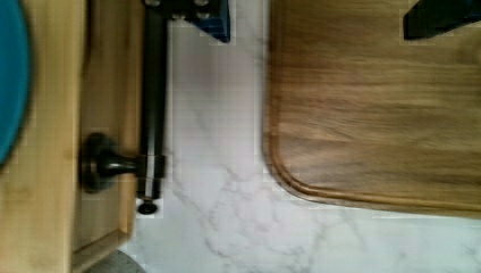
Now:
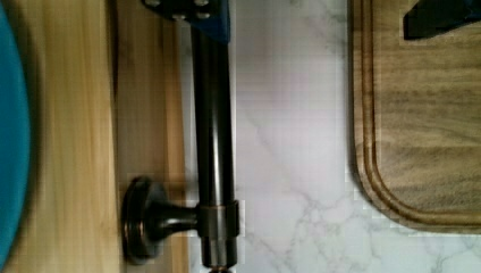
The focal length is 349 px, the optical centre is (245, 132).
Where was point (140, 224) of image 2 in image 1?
[92, 163]
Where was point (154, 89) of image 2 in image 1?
[119, 77]
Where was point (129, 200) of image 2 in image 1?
[88, 144]
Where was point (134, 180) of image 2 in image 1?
[93, 134]
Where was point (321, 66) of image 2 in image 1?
[247, 75]
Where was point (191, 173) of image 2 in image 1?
hidden
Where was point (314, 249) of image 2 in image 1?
[231, 211]
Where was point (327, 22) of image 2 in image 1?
[253, 43]
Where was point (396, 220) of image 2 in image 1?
[290, 191]
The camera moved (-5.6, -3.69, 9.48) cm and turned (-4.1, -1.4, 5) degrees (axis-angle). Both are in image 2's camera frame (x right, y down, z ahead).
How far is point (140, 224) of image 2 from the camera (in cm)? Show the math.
In image 1: (92, 163)
Lens distortion: small
Without the rotation = (92, 163) rotated by (4.1, 1.4, -5) degrees = (105, 150)
Disparity in y = 150 - 224 = -74 px
Pixels from centre = 150 - 132 = 18 px
Depth = (focal length * move down - pixels from centre * move ahead) / disparity = (349 * (-3.69) - 18 * 9.48) / (-74) = (-1287.81 - 170.64) / (-74) = -1458.45 / (-74) = 19.7 cm
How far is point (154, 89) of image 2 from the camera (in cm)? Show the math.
In image 1: (119, 77)
Lens distortion: small
Without the rotation = (119, 77) rotated by (4.1, 1.4, -5) degrees = (122, 63)
Disparity in x = 122 - 154 = -32 px
Pixels from centre = 122 - 245 = -123 px
Depth = (focal length * move right - pixels from centre * move ahead) / disparity = (349 * (-5.6) - (-123) * 9.48) / (-32) = (-1954.4 - (-1166.04)) / (-32) = -788.36 / (-32) = 24.6 cm
